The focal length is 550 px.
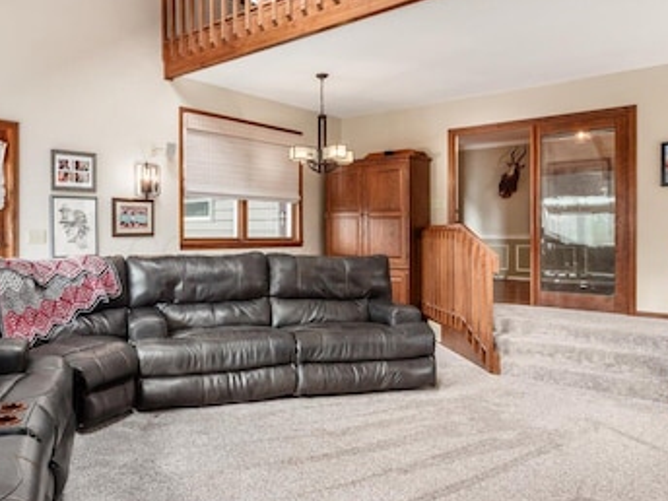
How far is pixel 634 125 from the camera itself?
6.08 metres

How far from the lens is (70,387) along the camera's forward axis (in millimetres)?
2818

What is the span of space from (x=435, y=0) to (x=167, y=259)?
2.84 metres

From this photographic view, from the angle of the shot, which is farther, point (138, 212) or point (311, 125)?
point (311, 125)

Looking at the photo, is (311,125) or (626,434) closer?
(626,434)

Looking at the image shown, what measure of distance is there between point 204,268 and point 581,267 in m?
4.22

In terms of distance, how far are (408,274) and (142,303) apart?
353 centimetres

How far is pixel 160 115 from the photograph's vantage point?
5511mm

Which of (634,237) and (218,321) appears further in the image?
(634,237)

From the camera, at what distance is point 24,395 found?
227 centimetres

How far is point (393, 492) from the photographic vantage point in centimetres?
265

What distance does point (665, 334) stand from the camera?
16.5 ft

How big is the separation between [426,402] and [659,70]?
420 cm

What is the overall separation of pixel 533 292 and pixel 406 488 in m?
4.49

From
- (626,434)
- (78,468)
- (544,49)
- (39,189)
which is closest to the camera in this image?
(78,468)

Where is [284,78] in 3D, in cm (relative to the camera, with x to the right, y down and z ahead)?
(-56, -186, 591)

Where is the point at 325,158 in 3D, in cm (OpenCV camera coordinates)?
(-12, -98, 590)

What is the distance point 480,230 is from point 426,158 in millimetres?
3056

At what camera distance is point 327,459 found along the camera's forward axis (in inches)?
118

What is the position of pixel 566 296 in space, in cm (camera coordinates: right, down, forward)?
(250, 50, 653)

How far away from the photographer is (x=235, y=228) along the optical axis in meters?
6.62

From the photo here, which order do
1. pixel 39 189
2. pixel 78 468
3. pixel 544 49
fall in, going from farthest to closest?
pixel 544 49 > pixel 39 189 > pixel 78 468

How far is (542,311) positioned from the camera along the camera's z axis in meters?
6.26
